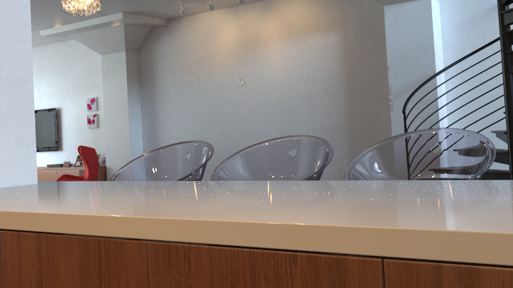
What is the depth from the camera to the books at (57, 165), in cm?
1177.1
